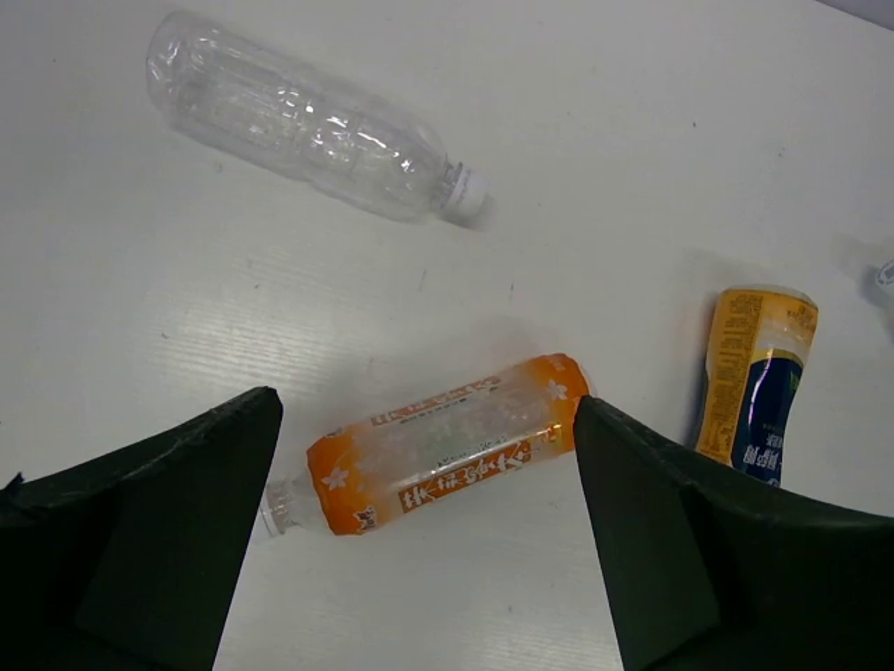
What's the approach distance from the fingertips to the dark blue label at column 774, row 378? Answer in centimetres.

12.8

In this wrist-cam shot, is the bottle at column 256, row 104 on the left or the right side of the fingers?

left

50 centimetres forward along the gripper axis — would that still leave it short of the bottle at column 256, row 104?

No

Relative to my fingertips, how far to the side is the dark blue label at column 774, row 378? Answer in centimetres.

right by 22.0

